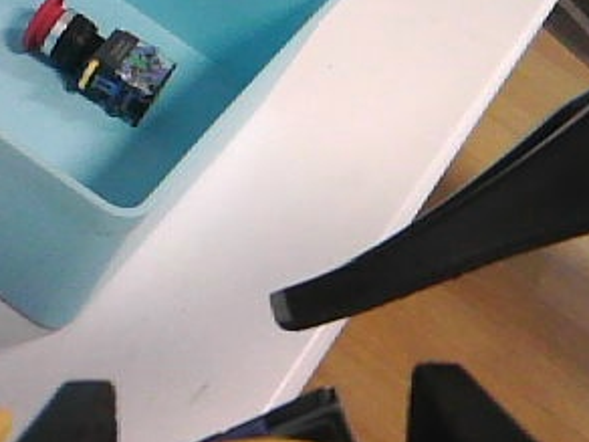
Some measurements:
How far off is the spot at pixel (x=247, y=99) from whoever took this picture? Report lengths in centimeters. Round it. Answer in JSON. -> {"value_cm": 48}
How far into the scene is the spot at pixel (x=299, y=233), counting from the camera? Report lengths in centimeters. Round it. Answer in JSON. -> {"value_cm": 55}
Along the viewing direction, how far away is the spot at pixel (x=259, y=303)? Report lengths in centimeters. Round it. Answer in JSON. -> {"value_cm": 51}
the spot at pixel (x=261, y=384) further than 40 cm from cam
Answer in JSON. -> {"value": true}
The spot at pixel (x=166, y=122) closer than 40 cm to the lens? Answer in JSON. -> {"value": false}
